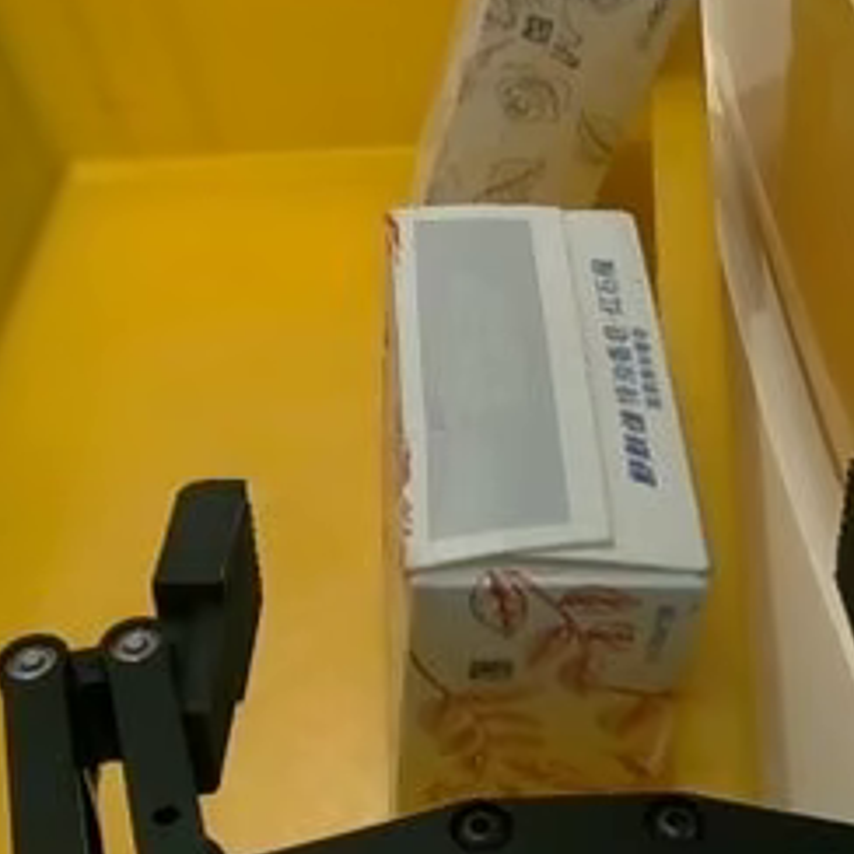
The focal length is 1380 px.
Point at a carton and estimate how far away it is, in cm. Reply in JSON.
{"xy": [547, 523], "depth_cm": 14.6}
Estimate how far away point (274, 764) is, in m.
0.241
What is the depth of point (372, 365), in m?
0.298
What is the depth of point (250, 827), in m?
0.233
